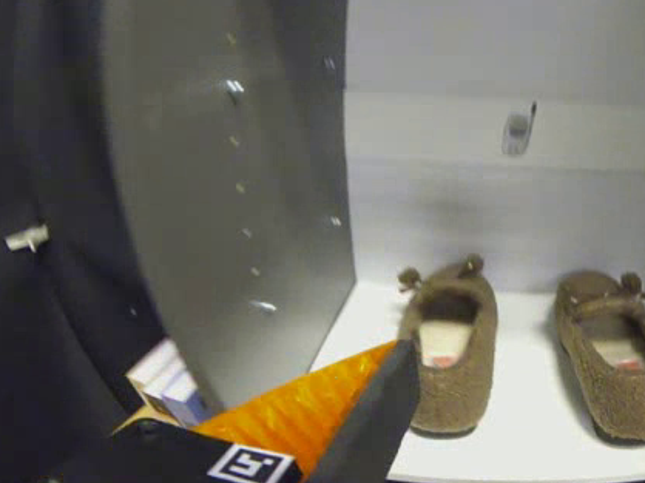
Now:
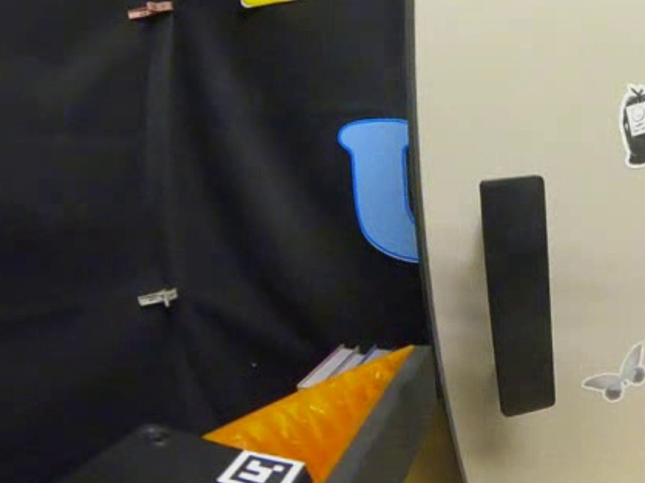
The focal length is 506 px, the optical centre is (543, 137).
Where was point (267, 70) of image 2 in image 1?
out of view
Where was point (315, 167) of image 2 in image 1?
hidden
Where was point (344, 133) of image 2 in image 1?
hidden
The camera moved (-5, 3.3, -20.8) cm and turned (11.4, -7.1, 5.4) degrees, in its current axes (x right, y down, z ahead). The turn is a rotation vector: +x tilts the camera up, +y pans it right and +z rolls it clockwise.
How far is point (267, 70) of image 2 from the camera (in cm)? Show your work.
In image 1: out of view, so can't triangulate
Depth: about 92.0 cm
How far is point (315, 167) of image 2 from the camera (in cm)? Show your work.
In image 1: hidden, so can't triangulate
Depth: about 92.3 cm
